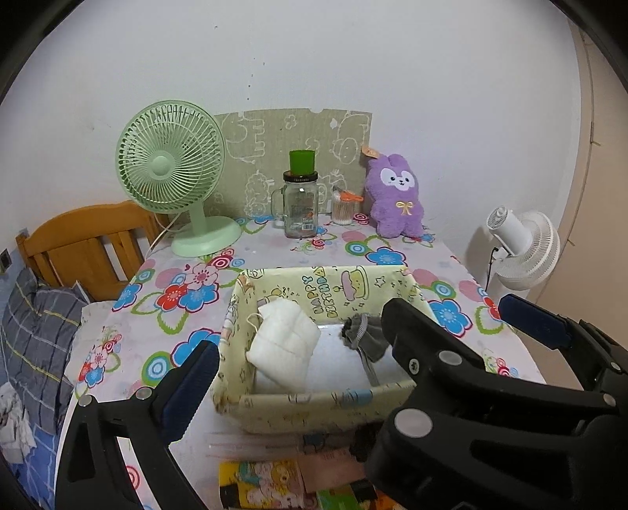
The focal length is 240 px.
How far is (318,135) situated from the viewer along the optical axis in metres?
0.525

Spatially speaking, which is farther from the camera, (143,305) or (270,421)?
(143,305)

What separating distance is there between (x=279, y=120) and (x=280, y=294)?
1.474 ft

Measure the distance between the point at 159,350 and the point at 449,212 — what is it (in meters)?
0.828

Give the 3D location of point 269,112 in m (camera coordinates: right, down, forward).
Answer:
(-0.113, -0.383, 0.474)

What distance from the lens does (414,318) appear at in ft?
0.267

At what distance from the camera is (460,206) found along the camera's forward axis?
0.672m

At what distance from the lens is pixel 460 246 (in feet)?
2.518

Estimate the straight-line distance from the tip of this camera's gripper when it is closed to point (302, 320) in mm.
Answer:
143

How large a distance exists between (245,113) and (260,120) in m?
0.043

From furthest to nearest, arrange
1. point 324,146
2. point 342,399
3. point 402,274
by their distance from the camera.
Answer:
point 324,146 > point 402,274 > point 342,399

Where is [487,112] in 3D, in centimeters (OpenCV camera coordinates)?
(52.9, -50.3, 47.8)

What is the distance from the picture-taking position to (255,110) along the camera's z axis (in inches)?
18.33

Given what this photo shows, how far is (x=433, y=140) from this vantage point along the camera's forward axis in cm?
54.4

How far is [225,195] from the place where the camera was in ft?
1.913

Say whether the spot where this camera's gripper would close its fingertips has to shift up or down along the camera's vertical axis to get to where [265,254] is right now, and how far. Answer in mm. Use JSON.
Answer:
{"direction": "up", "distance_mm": 74}

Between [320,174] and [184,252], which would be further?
[320,174]

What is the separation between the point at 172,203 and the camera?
0.371 m

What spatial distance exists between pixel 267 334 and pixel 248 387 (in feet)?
0.187

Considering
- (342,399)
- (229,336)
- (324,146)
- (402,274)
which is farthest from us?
(324,146)

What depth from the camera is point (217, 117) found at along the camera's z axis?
0.459 m

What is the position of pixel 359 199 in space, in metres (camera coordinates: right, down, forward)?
(0.097, -0.169, 0.521)

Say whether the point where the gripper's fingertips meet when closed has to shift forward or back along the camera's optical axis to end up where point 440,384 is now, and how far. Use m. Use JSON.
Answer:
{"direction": "back", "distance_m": 0.081}

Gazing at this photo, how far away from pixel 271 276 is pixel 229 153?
431mm

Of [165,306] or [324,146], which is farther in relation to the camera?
[324,146]

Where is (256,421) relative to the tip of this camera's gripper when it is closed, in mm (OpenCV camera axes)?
(-45, 77, 24)

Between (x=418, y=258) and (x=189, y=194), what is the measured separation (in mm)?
462
